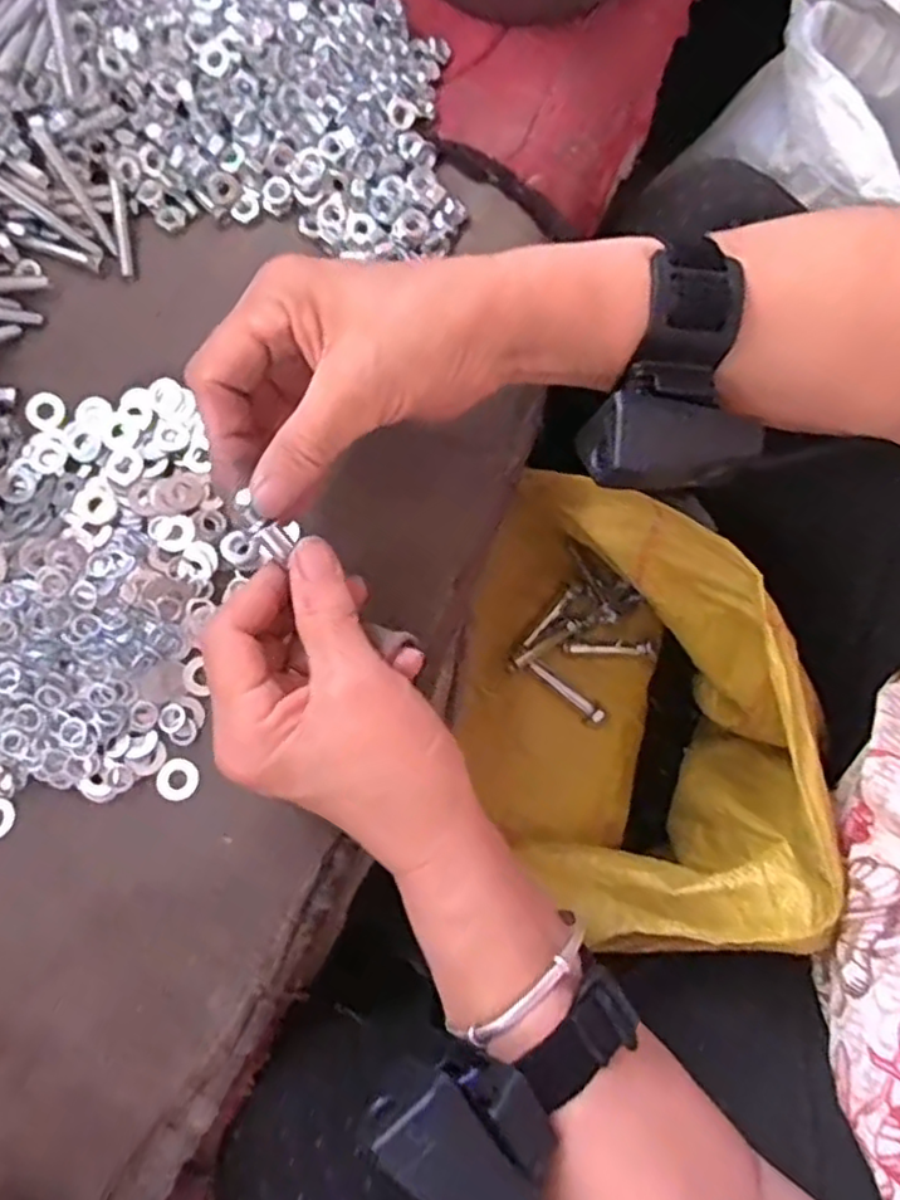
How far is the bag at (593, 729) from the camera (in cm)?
43.9
